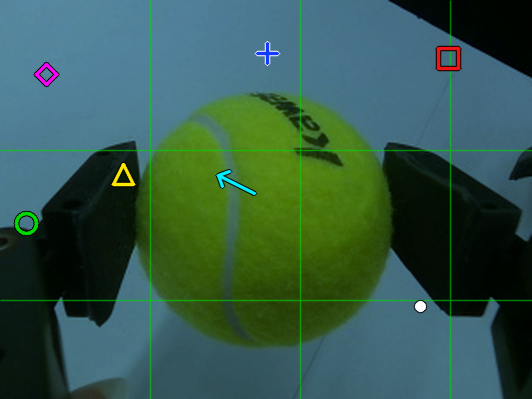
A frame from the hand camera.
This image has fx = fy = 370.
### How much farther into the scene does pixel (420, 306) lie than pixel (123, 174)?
0.12 metres

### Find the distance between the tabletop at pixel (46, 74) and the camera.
0.22 metres

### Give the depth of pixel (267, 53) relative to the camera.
0.28 metres

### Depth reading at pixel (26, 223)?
0.17 metres

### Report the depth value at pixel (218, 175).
0.07 metres

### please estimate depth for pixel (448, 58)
0.35 metres

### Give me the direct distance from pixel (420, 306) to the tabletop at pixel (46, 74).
0.26 metres

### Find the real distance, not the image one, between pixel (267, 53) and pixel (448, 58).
0.18 metres

